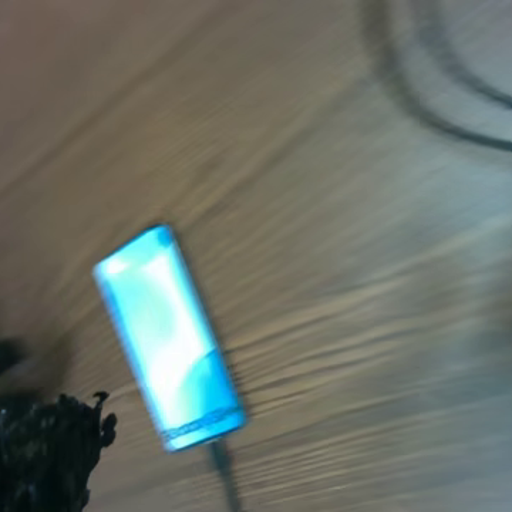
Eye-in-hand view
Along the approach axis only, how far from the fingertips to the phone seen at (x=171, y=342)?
Looks like 206 millimeters.

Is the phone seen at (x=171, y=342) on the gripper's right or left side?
left

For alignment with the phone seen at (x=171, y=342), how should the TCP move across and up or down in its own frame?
It's 113 millimeters to the left and 126 millimeters down.

